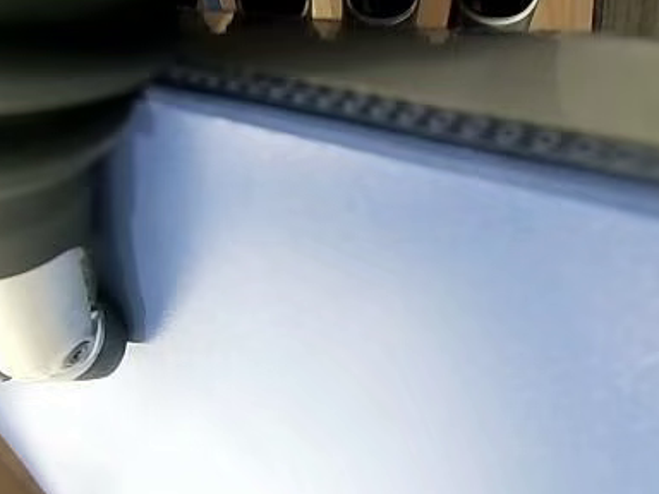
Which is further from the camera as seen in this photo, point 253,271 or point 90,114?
point 253,271

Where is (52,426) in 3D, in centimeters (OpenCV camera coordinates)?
(-9.7, 6.3, 17.9)

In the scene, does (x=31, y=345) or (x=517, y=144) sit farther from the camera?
(x=31, y=345)

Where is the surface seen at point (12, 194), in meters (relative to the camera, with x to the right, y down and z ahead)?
(-0.037, -0.006, 0.059)

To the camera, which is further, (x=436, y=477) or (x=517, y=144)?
(x=436, y=477)

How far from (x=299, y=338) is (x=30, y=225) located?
0.041m

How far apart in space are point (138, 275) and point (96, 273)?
1.1 cm

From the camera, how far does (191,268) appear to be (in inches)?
3.30

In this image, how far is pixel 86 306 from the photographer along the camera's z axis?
9.3cm

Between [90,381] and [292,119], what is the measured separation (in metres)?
0.092

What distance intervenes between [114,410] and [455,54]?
12.0cm

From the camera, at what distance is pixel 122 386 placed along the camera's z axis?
121 mm

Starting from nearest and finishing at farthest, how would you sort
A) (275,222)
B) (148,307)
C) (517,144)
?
1. (517,144)
2. (275,222)
3. (148,307)

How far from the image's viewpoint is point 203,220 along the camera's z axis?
0.244 ft

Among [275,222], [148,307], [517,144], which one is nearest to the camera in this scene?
[517,144]

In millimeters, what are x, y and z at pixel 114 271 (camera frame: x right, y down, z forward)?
(-40, 4, 96)

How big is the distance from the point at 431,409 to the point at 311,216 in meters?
0.031

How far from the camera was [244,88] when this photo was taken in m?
0.061

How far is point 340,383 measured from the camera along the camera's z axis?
0.080m

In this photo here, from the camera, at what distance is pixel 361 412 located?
3.18 inches

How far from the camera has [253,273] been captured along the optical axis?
0.077 metres

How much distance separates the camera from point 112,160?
0.246 feet

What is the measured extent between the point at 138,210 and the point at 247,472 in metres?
0.067
